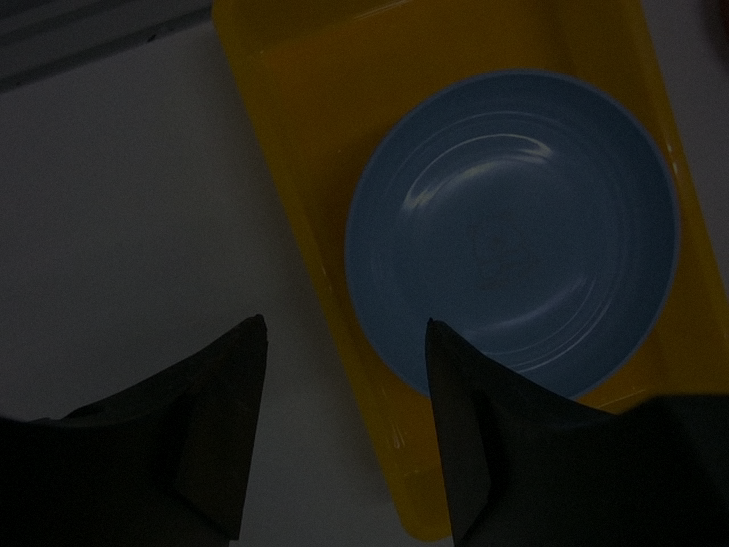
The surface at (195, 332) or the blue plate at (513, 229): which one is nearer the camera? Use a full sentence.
Measured from the camera, the closer of the surface at (195, 332) and the blue plate at (513, 229) is the blue plate at (513, 229).
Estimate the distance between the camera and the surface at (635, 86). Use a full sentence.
The surface at (635, 86) appears at a camera distance of 0.277 metres.
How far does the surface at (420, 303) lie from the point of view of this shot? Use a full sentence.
The distance from the camera to the surface at (420, 303) is 0.277 metres.
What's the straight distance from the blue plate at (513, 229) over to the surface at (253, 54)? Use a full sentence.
Taking depth into account, the blue plate at (513, 229) and the surface at (253, 54) are 0.209 metres apart.
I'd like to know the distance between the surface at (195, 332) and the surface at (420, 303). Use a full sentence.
Between the surface at (195, 332) and the surface at (420, 303), the distance is 0.176 metres.
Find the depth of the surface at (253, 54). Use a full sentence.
The depth at the surface at (253, 54) is 0.301 metres.
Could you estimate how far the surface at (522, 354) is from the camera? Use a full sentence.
The z-distance from the camera to the surface at (522, 354) is 0.284 metres.
